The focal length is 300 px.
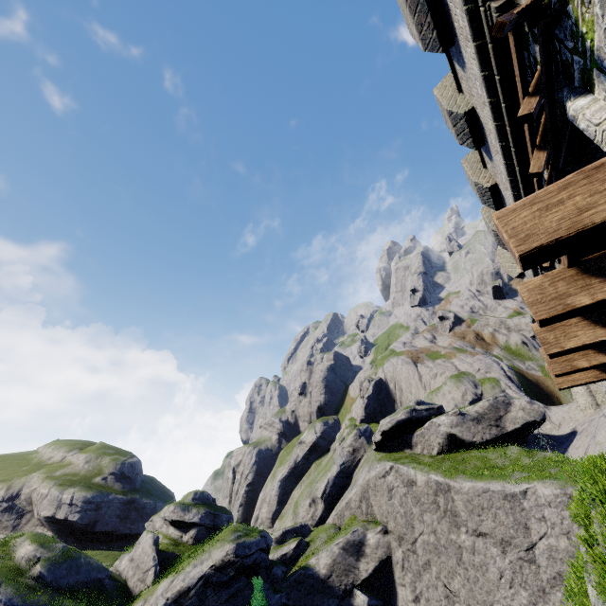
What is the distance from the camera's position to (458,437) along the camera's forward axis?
3359 cm

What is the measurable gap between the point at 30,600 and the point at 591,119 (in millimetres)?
40186

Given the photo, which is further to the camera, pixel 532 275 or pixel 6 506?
pixel 6 506

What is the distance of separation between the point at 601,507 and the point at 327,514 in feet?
125

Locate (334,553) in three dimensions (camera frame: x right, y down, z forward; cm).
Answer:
(325, 2566, 3105)

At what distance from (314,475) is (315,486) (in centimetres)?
336

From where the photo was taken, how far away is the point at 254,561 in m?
27.3

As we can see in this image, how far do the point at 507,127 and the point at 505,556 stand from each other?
3001 centimetres

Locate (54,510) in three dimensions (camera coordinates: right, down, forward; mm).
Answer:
(-35863, 29988, 43719)

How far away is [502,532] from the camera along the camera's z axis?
76.1ft

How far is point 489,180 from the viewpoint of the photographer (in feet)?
32.8

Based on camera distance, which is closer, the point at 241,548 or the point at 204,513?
the point at 241,548

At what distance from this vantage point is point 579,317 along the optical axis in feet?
14.6

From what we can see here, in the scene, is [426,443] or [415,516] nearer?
[415,516]

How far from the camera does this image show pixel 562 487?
21.5 metres

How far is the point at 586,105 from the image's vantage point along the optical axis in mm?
3982

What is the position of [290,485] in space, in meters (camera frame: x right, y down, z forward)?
(-2.60, 37.13, 61.72)

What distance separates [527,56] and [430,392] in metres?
53.6

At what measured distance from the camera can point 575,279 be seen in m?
3.44

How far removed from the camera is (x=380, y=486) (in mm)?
33438

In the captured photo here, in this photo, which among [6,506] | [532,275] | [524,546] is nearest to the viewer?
[532,275]

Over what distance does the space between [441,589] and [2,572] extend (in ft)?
120

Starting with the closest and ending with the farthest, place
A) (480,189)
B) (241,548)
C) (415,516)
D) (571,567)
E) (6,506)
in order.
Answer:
(480,189), (571,567), (241,548), (415,516), (6,506)
